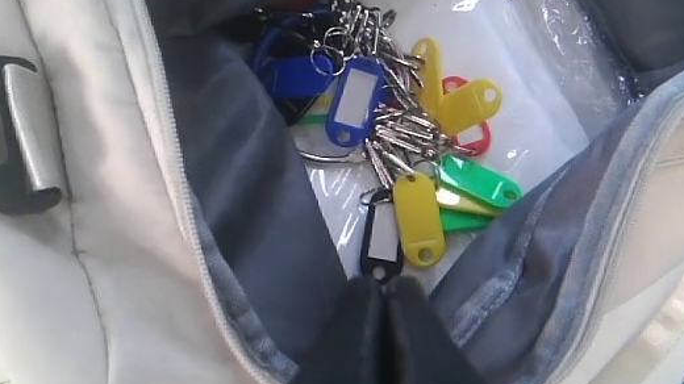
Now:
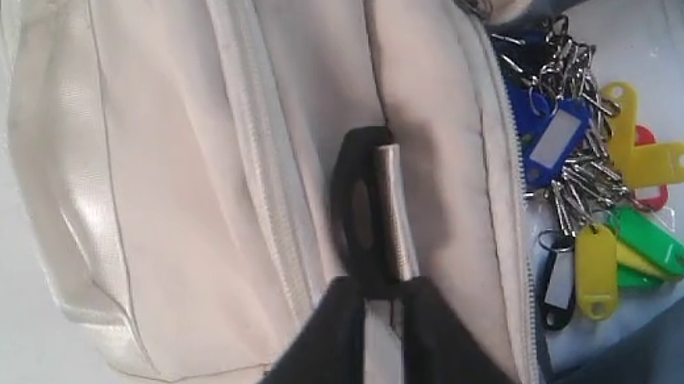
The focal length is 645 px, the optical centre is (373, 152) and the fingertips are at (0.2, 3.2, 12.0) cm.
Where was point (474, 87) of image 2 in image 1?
[107, 11]
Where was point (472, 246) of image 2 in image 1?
[123, 155]
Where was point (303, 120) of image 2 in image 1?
out of view
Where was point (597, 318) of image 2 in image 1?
[427, 264]
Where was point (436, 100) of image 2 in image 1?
[67, 26]
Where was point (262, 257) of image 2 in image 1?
out of view
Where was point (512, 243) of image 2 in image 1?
[162, 147]
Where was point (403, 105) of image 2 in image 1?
[44, 39]
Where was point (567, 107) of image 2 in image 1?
[357, 64]
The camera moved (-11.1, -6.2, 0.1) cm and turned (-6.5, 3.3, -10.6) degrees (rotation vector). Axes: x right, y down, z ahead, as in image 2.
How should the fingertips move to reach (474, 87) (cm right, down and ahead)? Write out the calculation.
Match in image 1: (107, 11)
Lens distortion: small
With the camera's turn undone = (107, 11) rotated by (6.5, -3.3, 10.6) degrees = (91, -126)
Disparity in x = 91 - 474 = -383 px
Pixels from centre = 91 - 373 = -282 px
Depth = (focal length * move right - pixels from centre * move ahead) / disparity = (645 * (-11.1) - (-282) * 0.1) / (-383) = (-7159.5 - (-28.2)) / (-383) = -7131.3 / (-383) = 18.6 cm
Right of the camera = (x - centre x) * depth / focal length = (474 - 373) * 18.6 / 645 = 2.9 cm
Down from the camera = (y - centre y) * depth / focal length = (87 - 152) * 18.6 / 645 = -1.9 cm
From the fingertips = (right, down, depth) - fingertips = (2.9, -1.9, 18.6) - (0.2, 3.2, 12.0) = (2.7, -5.1, 6.6) cm
Between the fingers? no
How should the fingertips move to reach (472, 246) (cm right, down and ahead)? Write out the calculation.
Match in image 1: (123, 155)
Lens distortion: small
With the camera's turn undone = (123, 155) rotated by (6.5, -3.3, 10.6) degrees = (87, 30)
Disparity in x = 87 - 472 = -385 px
Pixels from centre = 87 - 373 = -286 px
Depth = (focal length * move right - pixels from centre * move ahead) / disparity = (645 * (-11.1) - (-286) * 0.1) / (-385) = (-7159.5 - (-28.6)) / (-385) = -7130.9 / (-385) = 18.5 cm
Right of the camera = (x - centre x) * depth / focal length = (472 - 373) * 18.5 / 645 = 2.8 cm
Down from the camera = (y - centre y) * depth / focal length = (246 - 152) * 18.5 / 645 = 2.7 cm
From the fingertips = (right, down, depth) - fingertips = (2.8, 2.7, 18.5) - (0.2, 3.2, 12.0) = (2.6, -0.5, 6.5) cm
Between the fingers? no
